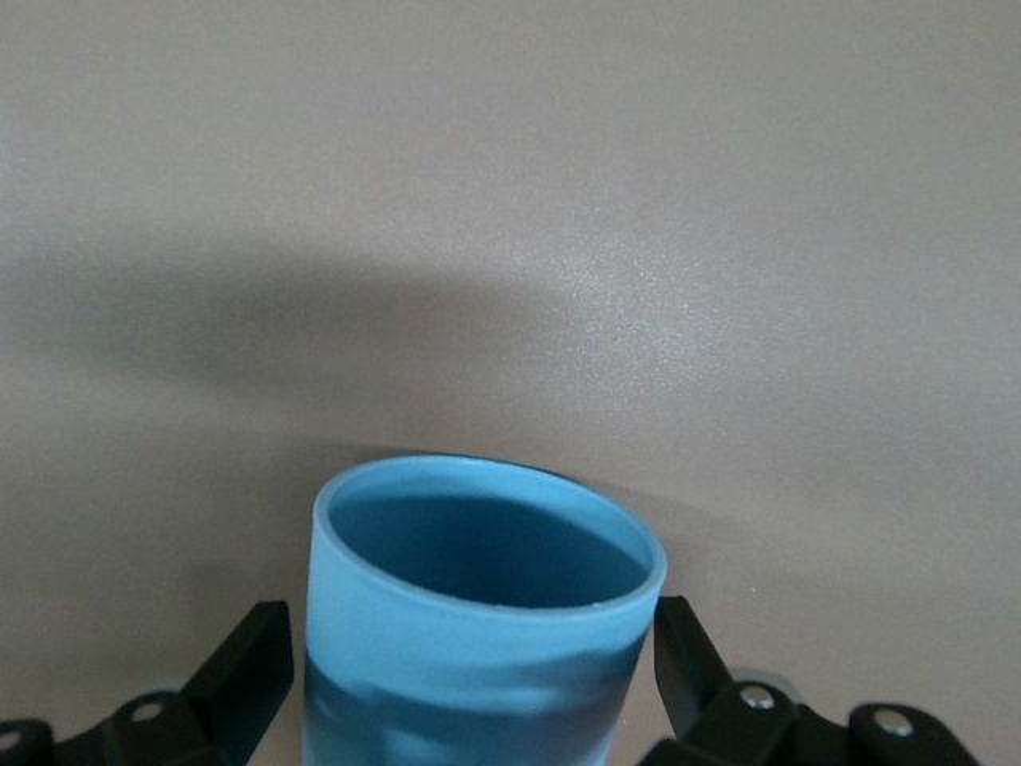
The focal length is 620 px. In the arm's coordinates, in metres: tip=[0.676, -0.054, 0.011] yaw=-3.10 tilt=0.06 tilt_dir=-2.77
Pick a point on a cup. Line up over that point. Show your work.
Cup: pixel (480, 624)
Spot straight below the gripper: (473, 610)
Error right in the picture ≈ 0.001 m
Error up in the picture ≈ 0.022 m (measured in the arm's xy plane; from this camera angle, the point appears below the landing spot)
Picture right, in the arm's axes = (cos(yaw), sin(yaw)) = (cos(-3.10), sin(-3.10)) = (-0.999, -0.042)
Picture up, in the arm's axes = (-sin(yaw), cos(yaw)) = (0.042, -0.999)
Move = error right × picture right + error up × picture up = 0.001 × (-0.999, -0.042) + 0.022 × (0.042, -0.999) = (0.000, -0.022) m
New position = tip + move = (0.676, -0.054) + (0.000, -0.022) = (0.676, -0.076) m
Distance to move = √(0.000² + (-0.022)²) = 0.022 m
Already lined up (within 0.02 m)? 0.022 ≥ 0.02, so no
